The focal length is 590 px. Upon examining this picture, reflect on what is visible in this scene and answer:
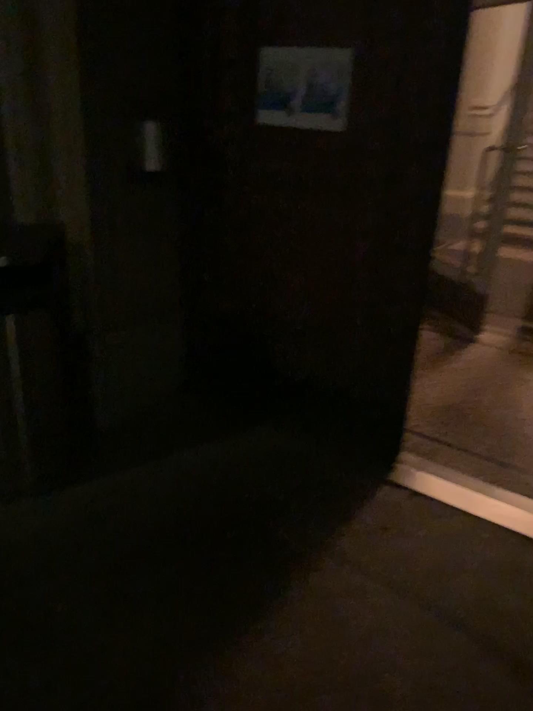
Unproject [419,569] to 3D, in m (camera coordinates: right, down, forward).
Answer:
(0.55, 0.79, 2.12)

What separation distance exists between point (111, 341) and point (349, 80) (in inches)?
61.6

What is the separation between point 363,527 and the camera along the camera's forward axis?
91.2 inches

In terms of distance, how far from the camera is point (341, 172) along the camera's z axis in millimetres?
2389

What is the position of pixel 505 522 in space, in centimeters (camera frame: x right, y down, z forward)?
(95, 69, 236)

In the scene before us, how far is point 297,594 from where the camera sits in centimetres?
199

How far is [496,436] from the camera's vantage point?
120 inches

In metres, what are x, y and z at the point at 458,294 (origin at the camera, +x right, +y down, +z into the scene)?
(1.34, -0.37, 4.12)

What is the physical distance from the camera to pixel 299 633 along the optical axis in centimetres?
185

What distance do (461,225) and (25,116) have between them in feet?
9.15

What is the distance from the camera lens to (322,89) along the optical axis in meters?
2.33

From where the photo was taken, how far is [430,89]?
208 cm

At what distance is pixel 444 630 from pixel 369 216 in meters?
1.51

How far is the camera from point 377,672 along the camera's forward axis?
1.75 meters

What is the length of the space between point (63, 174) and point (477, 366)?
272cm

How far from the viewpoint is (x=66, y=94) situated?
2.32m
